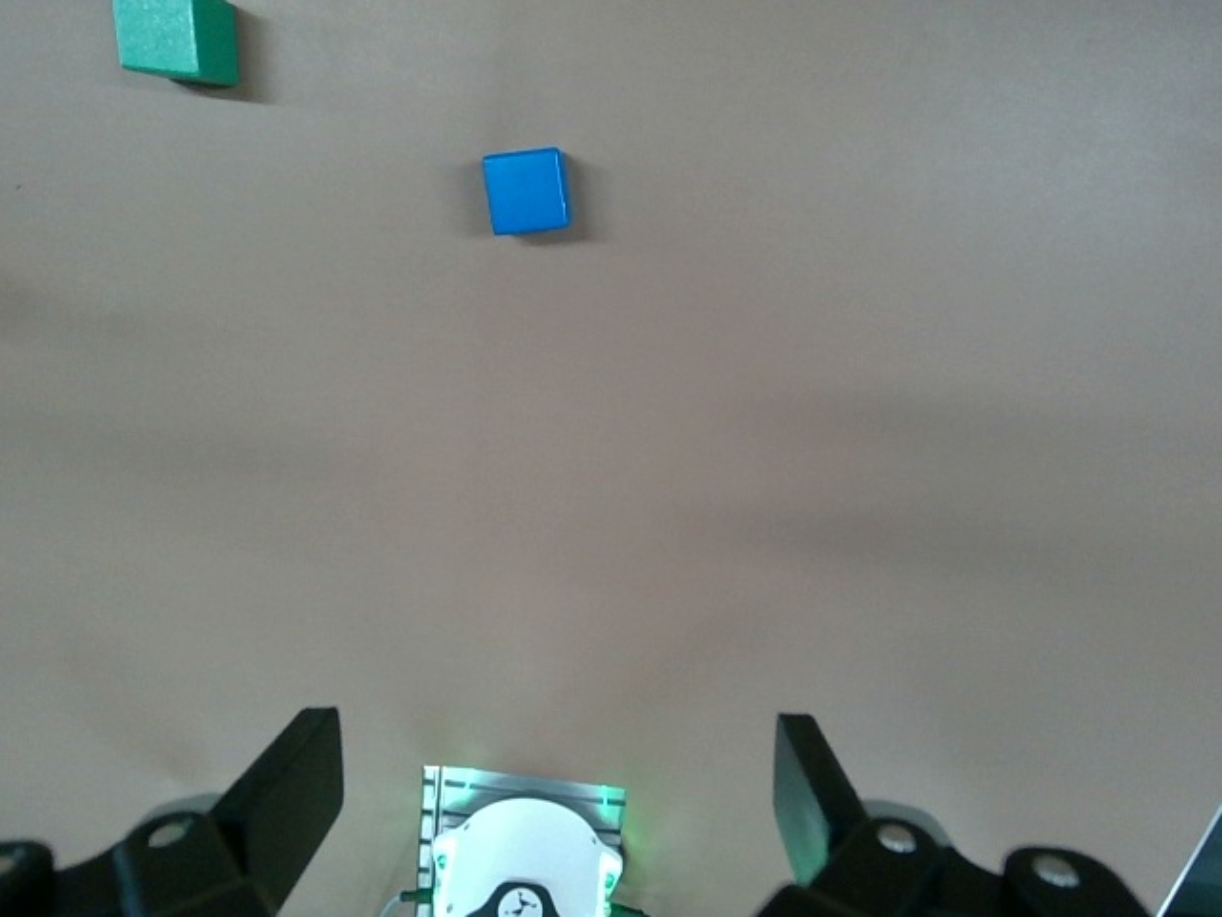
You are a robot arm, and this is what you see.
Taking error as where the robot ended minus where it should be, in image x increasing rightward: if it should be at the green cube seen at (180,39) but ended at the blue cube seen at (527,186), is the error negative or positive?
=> Positive
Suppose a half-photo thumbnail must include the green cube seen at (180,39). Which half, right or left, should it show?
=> Left
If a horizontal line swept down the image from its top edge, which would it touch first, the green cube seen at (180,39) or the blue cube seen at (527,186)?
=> The green cube
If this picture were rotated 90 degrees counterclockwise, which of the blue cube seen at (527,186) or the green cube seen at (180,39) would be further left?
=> The green cube
